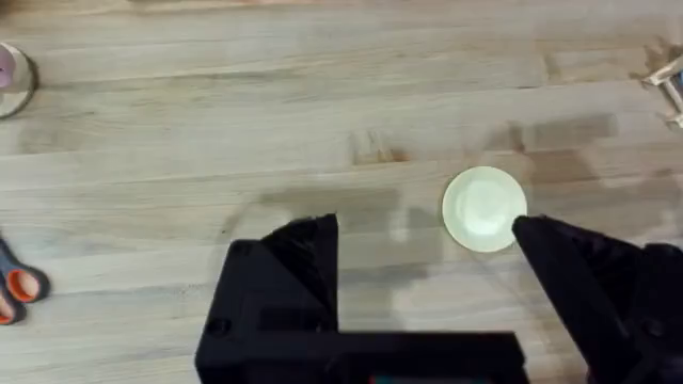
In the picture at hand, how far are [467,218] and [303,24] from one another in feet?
1.136

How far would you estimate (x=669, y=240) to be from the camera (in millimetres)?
534

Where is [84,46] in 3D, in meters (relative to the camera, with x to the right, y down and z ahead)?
(-0.338, -0.199, 0.518)

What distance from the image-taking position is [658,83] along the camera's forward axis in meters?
0.533

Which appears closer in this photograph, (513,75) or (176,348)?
(176,348)

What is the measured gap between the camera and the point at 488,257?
20.61 inches

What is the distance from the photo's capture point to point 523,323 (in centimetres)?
52.0

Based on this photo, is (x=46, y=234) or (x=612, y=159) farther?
(x=612, y=159)

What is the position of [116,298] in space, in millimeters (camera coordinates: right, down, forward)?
(-287, 132, 503)

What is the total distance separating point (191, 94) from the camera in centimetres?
52.0

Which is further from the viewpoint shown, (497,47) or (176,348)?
(497,47)

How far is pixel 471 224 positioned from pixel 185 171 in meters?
0.388

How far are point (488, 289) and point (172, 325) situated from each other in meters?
0.418

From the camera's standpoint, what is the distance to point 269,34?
529 mm

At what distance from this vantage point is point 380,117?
0.529 meters

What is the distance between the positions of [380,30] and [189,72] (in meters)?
0.266

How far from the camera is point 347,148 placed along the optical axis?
525 mm

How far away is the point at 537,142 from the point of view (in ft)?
1.756

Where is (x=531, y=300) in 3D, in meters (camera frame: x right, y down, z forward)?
(0.260, 0.140, 0.522)

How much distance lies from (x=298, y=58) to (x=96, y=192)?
0.320 metres

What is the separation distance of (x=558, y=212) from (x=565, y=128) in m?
0.117
